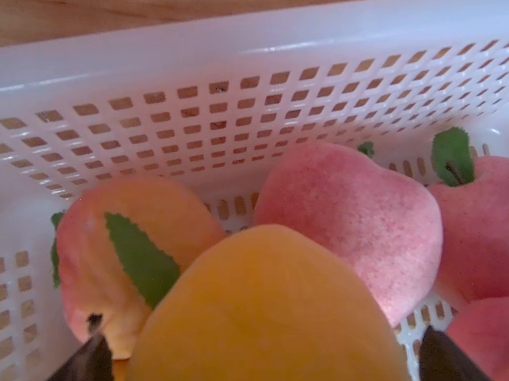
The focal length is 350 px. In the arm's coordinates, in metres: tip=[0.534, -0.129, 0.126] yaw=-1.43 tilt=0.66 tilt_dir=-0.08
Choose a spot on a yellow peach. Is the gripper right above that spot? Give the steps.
Yellow peach: at (267, 366)
Going straight down, the gripper lands at: (252, 352)
Offset right in the picture ≈ -0.002 m
Offset up in the picture ≈ 0.006 m, after correcting for the viewing angle (in raw pixels, the point is below the landing spot)
Picture right, in the arm's axes = (cos(yaw), sin(yaw)) = (cos(-1.43), sin(-1.43)) = (0.140, -0.990)
Picture up, in the arm's axes = (-sin(yaw), cos(yaw)) = (0.990, 0.140)
Move = offset right * picture right + offset up * picture up = -0.002 * (0.140, -0.990) + 0.006 * (0.990, 0.140) = (0.006, 0.003) m
Goal = tip + move = (0.534, -0.129) + (0.006, 0.003) = (0.540, -0.126) m
Distance to move = sqrt(0.006^2 + 0.003^2) = 0.007 m
Lined up (within 0.02 m)? 0.007 < 0.02, so yes
